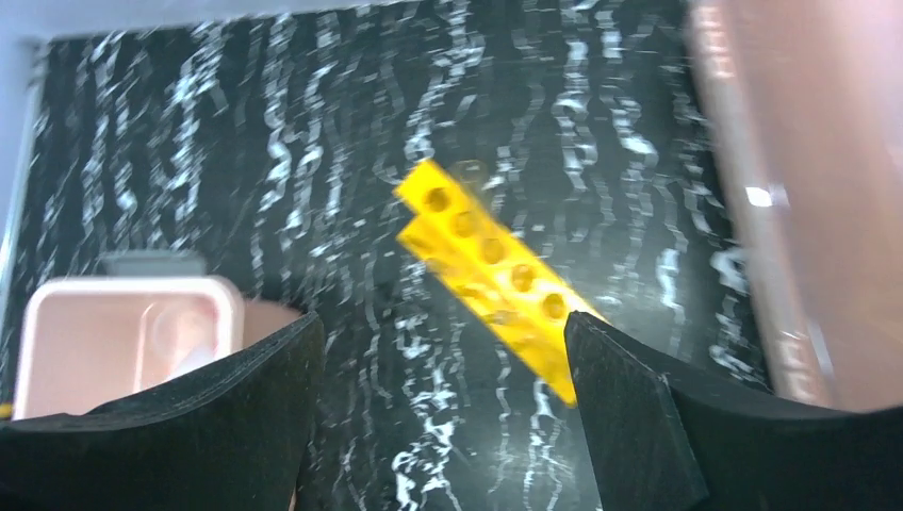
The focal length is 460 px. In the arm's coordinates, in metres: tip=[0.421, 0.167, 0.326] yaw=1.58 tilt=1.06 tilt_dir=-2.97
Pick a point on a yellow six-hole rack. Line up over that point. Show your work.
Yellow six-hole rack: pixel (489, 261)
Where the gripper would land: (523, 328)
Gap right in the image ≈ -0.019 m
Gap up in the image ≈ 0.051 m
Image right, in the arm's axes = (cos(yaw), sin(yaw)) = (cos(1.58), sin(1.58)) = (-0.009, 1.000)
Image up, in the arm's axes = (-sin(yaw), cos(yaw)) = (-1.000, -0.009)
Move = gap right × image right + gap up × image up = -0.019 × (-0.009, 1.000) + 0.051 × (-1.000, -0.009) = (-0.051, -0.019) m
New position = tip + move = (0.421, 0.167) + (-0.051, -0.019) = (0.370, 0.148) m
Distance to move = √((-0.051)² + (-0.019)²) = 0.054 m
Already lined up (within 0.02 m)? 0.054 ≥ 0.02, so no
